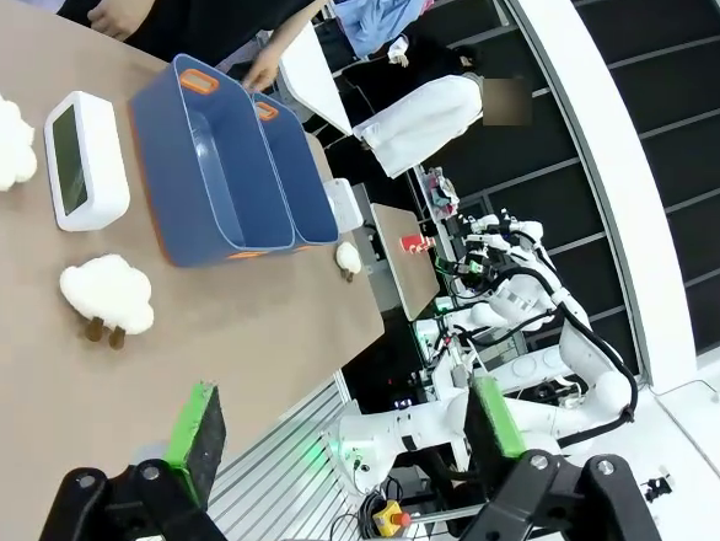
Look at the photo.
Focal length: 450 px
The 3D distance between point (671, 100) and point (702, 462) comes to 3.24 metres.
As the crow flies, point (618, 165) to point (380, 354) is 3.12 metres.
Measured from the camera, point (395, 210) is 2.41 metres away.
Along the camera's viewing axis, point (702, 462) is 2.37 metres out.
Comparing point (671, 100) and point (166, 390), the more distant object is point (671, 100).
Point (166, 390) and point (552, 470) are 0.45 metres apart.
